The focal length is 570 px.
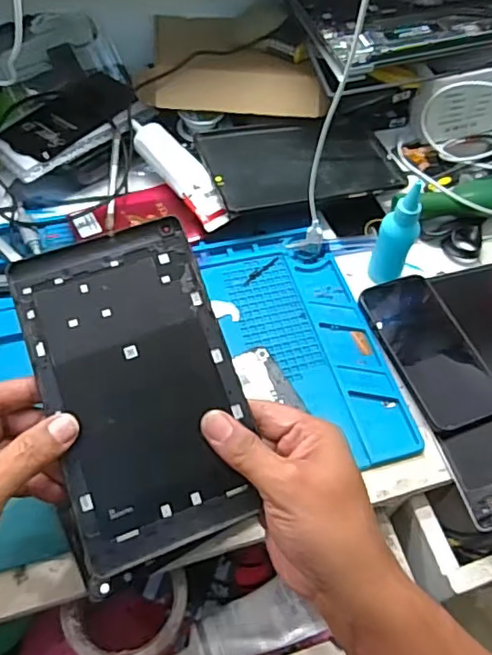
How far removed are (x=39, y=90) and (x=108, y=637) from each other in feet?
1.859

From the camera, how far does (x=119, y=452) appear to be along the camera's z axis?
0.373m

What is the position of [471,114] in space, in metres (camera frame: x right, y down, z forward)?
(0.270, -0.255, 0.662)

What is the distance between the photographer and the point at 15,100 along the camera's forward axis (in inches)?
24.42

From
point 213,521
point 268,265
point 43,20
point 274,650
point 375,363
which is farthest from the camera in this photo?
point 43,20

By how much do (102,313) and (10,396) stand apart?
0.251ft

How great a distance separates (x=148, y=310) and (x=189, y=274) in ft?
0.123

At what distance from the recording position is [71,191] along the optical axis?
0.597m

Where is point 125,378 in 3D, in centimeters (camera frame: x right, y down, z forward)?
(-8.0, 3.3, 38.3)

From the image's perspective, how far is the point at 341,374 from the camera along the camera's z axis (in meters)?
0.506

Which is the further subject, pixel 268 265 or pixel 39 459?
pixel 268 265

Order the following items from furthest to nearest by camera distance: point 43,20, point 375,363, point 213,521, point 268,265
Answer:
point 43,20 > point 268,265 > point 375,363 > point 213,521

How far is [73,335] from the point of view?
38.3 centimetres

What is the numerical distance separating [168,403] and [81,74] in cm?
47.7

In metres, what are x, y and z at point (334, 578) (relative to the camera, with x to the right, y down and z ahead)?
(0.049, 0.138, 0.328)

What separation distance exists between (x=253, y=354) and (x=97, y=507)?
19.3cm

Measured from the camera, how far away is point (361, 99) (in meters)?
0.658

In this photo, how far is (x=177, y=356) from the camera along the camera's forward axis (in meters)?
0.389

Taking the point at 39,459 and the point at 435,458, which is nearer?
the point at 39,459

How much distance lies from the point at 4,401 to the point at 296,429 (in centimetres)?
18.4

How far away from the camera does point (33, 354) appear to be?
37.5 centimetres

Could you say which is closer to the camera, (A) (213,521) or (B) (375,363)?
(A) (213,521)

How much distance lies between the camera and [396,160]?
25.05 inches
